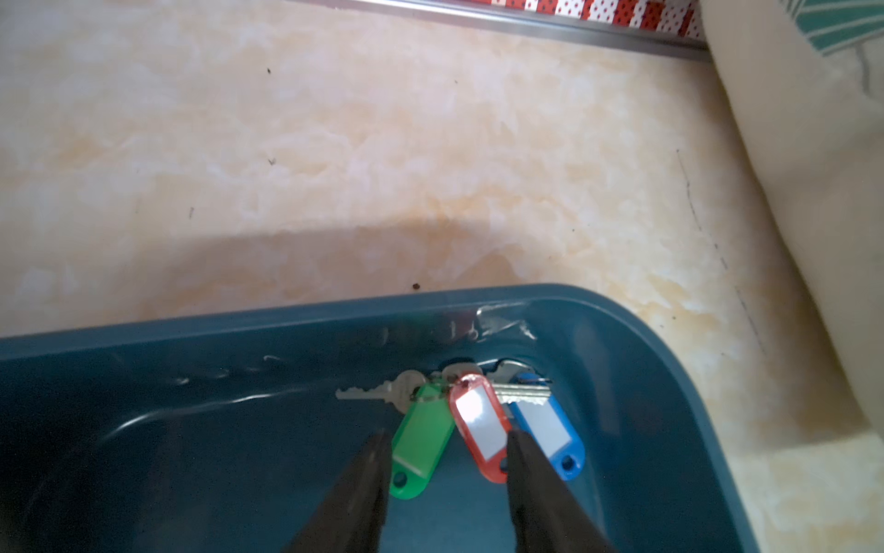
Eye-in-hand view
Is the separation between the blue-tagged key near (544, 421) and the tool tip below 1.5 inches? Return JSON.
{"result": false}

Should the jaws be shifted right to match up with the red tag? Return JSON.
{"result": true}

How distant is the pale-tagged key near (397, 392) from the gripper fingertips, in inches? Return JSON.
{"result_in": 2.1}

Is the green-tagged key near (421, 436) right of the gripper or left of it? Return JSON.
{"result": "left"}

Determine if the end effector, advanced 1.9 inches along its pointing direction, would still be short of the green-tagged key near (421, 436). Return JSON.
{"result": false}

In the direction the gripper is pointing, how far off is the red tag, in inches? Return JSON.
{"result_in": 1.5}

